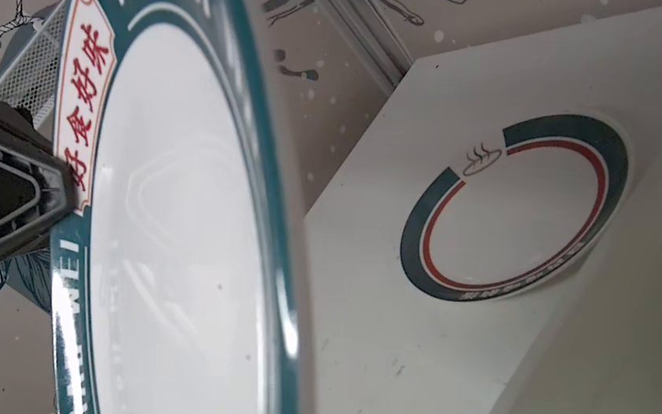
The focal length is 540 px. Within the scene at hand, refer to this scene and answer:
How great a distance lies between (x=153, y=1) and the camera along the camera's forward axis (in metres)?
0.120

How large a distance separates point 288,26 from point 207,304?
0.677 metres

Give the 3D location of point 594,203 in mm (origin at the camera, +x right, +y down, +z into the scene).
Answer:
(178, 2, 427)

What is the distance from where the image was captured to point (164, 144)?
132 mm

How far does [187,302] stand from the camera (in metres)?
0.125

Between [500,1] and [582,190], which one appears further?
[500,1]

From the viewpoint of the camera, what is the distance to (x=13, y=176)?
0.206 meters

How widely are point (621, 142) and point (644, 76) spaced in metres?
0.078

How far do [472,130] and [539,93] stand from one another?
0.063 m

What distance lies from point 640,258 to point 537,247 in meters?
0.137

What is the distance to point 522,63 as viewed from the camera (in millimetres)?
609

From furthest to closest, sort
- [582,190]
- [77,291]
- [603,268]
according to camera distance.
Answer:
[582,190]
[603,268]
[77,291]

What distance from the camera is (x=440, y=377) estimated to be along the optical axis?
1.355 ft

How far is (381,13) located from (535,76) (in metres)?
0.263

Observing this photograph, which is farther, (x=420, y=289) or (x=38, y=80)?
(x=38, y=80)

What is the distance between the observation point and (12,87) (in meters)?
0.540

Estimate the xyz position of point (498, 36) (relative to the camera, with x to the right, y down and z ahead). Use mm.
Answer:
(179, -174, 689)

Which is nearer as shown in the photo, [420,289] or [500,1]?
[420,289]

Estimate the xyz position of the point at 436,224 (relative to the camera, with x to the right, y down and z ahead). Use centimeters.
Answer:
(9.0, 1.9, 52.1)

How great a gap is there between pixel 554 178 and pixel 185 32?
408 mm

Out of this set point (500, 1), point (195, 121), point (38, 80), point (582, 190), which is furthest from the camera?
point (500, 1)

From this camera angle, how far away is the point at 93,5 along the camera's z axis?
14.6 cm

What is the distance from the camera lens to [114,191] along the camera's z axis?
0.527 ft
